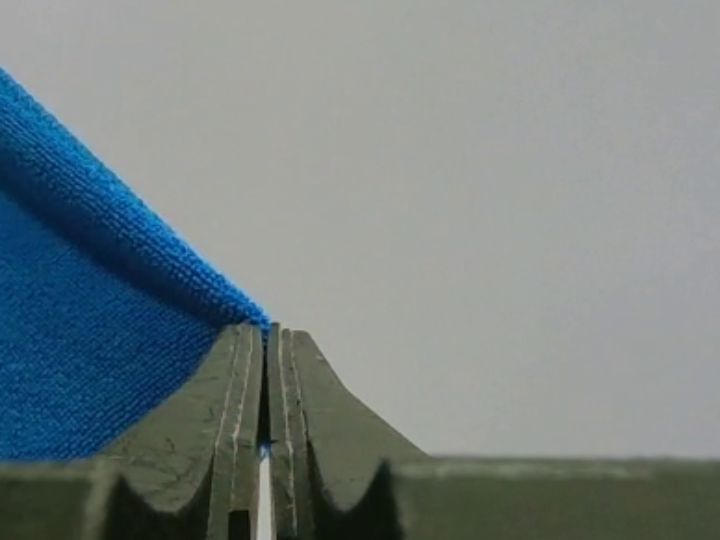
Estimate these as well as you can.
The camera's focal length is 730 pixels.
How far away does point (75, 353) sit from the point where this was shot (cm)?
15.3
Tell me how far into the scene point (479, 128) sits, measured from the camera. (Unit: cm)
65.2
I'm checking: point (459, 180) further than 40cm from the camera?
yes
At what distance from the camera does point (166, 407) appear (cm)?
9.5
Camera distance of point (251, 117) (cm)?
74.1
Checking: how far is point (667, 381) from my camera right now (cm)?
63.0
How far away does point (229, 327) sit from the point where this was shot (cm)?
13.7
What distance is there between point (251, 117) and point (229, 327) (cm)?
63.3
